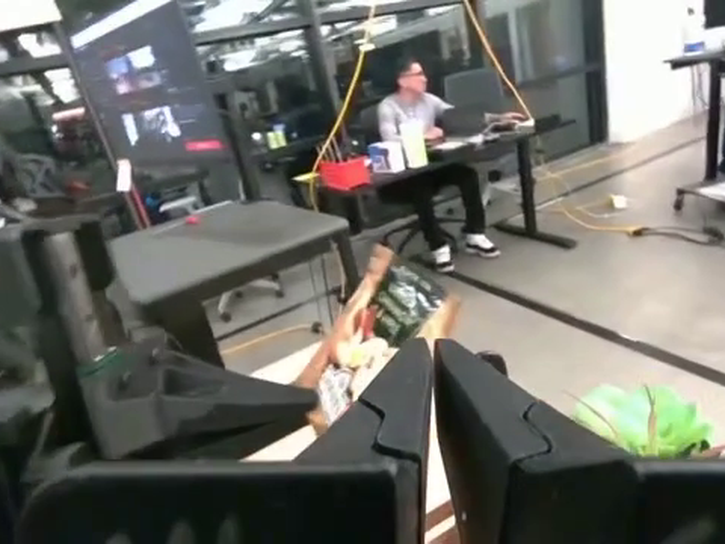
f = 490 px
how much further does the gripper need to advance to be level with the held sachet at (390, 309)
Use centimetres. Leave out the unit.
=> 7.1
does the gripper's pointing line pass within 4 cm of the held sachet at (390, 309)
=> yes
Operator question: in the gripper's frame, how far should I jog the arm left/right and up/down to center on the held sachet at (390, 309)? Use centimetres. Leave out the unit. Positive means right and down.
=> [-1.1, 2.2]
